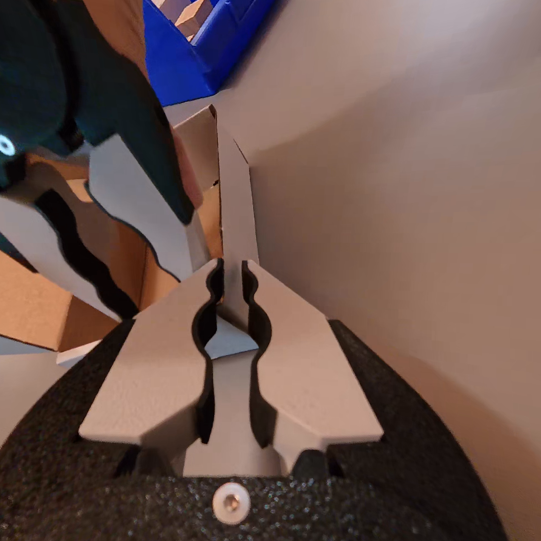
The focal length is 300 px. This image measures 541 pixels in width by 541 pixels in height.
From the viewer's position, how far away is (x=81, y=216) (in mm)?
151

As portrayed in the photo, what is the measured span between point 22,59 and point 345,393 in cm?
12.5

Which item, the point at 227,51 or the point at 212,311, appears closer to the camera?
the point at 212,311

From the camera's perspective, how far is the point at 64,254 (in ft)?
0.428

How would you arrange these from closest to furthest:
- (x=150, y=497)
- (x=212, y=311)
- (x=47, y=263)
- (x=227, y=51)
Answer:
(x=150, y=497) → (x=212, y=311) → (x=47, y=263) → (x=227, y=51)

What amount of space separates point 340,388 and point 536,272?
0.107 meters

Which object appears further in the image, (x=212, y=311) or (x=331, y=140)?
(x=331, y=140)

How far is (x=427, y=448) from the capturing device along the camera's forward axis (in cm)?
6.4

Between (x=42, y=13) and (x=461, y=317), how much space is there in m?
0.174

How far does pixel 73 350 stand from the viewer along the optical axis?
0.147 metres

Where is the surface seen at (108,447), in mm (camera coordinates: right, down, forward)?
(-33, 36, 55)

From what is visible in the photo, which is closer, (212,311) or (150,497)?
(150,497)

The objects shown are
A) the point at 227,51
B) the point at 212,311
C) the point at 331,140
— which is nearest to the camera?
the point at 212,311

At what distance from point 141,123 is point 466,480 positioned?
124mm

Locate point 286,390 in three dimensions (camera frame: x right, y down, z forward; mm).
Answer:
(3, 30, 73)

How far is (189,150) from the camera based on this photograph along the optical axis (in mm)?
228

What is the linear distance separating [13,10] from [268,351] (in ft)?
0.364

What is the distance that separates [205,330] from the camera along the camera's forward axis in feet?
0.321

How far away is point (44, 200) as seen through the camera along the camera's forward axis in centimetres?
12.0

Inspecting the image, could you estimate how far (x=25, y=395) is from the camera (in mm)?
235

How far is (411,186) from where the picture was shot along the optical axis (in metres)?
0.179

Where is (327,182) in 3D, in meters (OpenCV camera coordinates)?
(0.034, -0.054, 0.206)

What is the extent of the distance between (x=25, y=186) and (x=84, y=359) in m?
0.092
